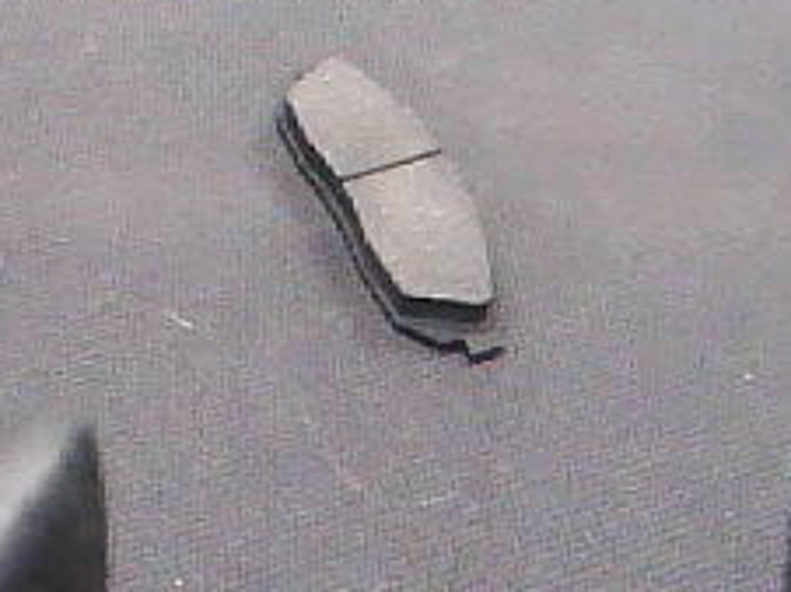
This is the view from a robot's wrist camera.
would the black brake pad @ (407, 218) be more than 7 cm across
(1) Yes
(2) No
2
